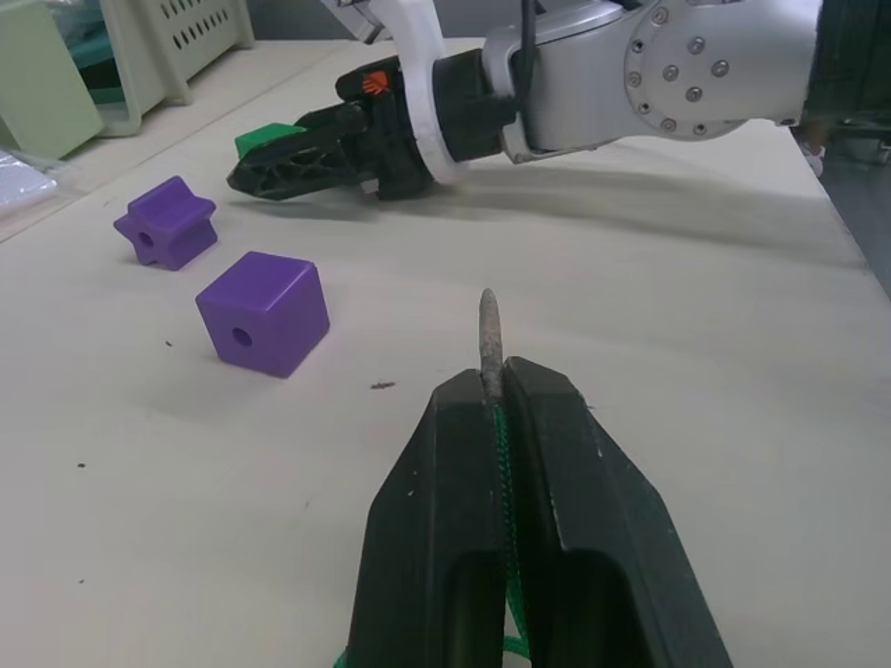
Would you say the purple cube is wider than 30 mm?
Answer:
Yes
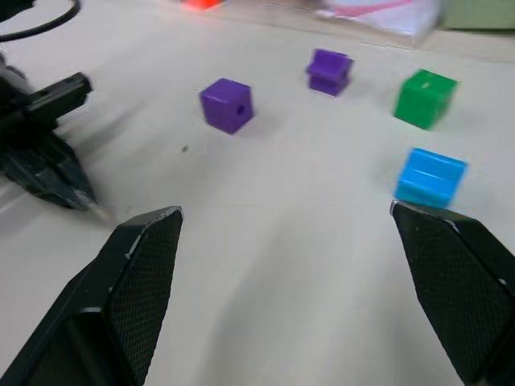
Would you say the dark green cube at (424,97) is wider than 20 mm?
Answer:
Yes
